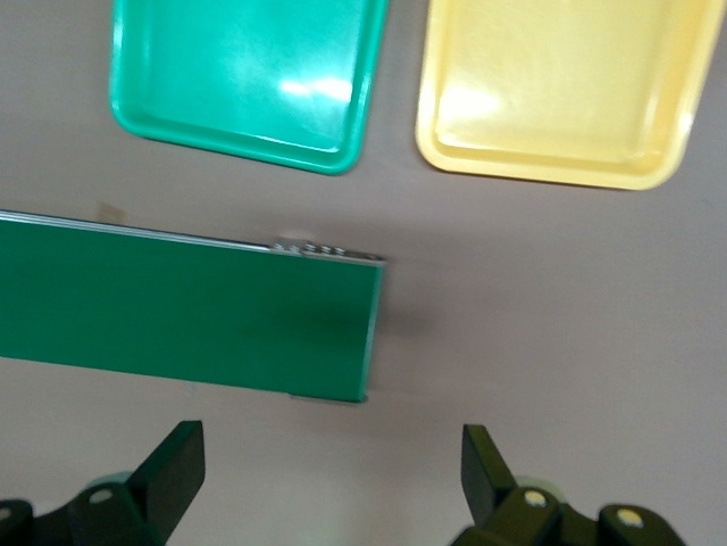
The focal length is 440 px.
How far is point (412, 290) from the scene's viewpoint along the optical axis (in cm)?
50.4

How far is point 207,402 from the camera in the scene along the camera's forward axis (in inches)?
21.60

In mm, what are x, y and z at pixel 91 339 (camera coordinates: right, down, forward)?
(-285, 67, 451)

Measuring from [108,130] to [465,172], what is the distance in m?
0.383

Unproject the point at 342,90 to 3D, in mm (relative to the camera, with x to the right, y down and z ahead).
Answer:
(-25, -189, 449)

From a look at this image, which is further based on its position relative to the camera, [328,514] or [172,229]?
[328,514]

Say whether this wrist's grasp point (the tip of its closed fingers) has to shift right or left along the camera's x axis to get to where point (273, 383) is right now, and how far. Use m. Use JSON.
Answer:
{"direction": "left", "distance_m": 0.087}

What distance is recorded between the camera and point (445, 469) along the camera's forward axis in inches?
22.33

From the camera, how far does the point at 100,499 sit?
103 millimetres

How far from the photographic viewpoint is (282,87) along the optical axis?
450 mm

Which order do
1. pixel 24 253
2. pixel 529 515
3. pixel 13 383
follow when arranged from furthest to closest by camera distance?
1. pixel 13 383
2. pixel 24 253
3. pixel 529 515

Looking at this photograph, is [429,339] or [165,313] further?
[429,339]

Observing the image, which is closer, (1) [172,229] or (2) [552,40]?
(2) [552,40]

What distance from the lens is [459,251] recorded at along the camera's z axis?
19.34 inches

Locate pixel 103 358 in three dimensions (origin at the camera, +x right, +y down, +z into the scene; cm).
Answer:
(-27.5, 8.8, 45.7)

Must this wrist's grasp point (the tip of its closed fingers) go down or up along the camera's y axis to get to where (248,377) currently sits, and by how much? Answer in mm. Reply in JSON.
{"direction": "down", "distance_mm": 47}

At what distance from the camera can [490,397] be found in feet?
1.767

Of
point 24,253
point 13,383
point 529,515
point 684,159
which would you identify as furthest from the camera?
point 13,383

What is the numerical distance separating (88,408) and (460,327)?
48.0cm

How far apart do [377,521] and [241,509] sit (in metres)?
0.186

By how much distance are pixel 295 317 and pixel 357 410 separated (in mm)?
173

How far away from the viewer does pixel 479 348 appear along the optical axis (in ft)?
1.710

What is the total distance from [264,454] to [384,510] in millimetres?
179

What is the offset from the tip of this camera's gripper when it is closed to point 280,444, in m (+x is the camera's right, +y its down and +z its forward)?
(-0.100, 0.158, 0.399)

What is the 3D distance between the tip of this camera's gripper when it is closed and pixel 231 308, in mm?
304

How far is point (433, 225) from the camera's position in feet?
1.588

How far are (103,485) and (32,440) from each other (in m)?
0.614
